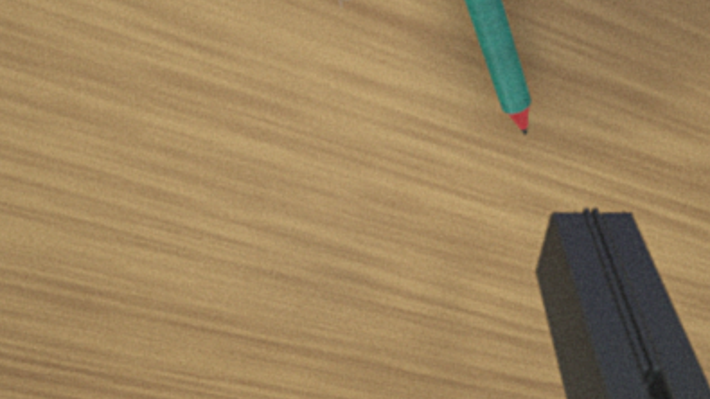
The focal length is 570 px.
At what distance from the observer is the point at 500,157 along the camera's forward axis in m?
0.223

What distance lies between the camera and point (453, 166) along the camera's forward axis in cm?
22.8

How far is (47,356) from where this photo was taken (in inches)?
13.26

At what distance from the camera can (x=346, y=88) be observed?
20.7cm

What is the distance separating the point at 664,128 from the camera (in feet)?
0.685

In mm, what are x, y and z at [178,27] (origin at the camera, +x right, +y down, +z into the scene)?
(-59, -58, 196)

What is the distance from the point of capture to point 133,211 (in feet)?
0.841

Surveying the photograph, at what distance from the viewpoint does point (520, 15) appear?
0.602 ft

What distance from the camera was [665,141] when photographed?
213 millimetres

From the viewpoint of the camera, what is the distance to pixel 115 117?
22.3 centimetres
